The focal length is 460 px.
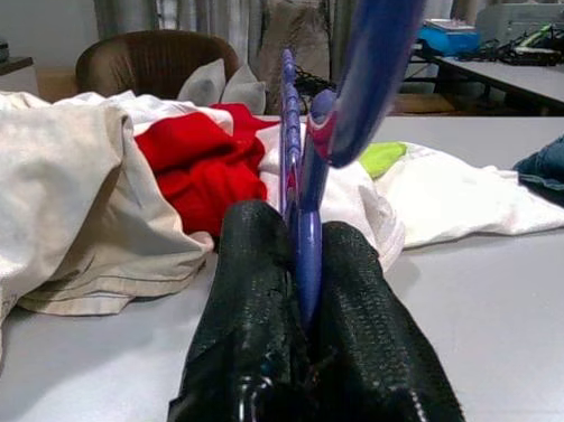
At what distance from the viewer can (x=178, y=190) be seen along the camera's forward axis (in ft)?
1.241

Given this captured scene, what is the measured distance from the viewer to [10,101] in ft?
1.226

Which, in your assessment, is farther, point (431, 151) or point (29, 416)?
point (431, 151)

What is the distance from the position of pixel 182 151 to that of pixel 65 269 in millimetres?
136

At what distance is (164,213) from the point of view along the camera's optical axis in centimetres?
34.5

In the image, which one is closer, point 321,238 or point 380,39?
point 380,39

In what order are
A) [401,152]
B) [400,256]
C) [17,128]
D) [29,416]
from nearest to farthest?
1. [29,416]
2. [17,128]
3. [400,256]
4. [401,152]

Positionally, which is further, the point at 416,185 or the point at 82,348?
the point at 416,185

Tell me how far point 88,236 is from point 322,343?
31.7 cm

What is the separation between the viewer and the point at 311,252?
0.249 feet

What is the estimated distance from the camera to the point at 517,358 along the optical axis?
309 millimetres

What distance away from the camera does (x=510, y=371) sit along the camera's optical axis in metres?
0.300

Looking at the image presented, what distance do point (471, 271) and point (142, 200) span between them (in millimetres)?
278

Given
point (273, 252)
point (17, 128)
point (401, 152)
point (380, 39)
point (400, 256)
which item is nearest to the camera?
point (380, 39)

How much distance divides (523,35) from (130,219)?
159.9 centimetres

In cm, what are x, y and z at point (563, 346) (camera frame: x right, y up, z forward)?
(18.9, -9.1, 32.1)

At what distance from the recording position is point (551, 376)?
0.296m

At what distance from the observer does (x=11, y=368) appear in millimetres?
287

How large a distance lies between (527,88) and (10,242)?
3.764ft

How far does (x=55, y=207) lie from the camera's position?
0.298 meters

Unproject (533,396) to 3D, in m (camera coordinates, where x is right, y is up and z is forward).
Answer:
(0.149, -0.110, 0.283)

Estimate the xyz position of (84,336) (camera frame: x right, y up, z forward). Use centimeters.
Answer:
(-13.9, -8.8, 31.5)

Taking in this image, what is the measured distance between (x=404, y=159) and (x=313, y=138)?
47.8 centimetres
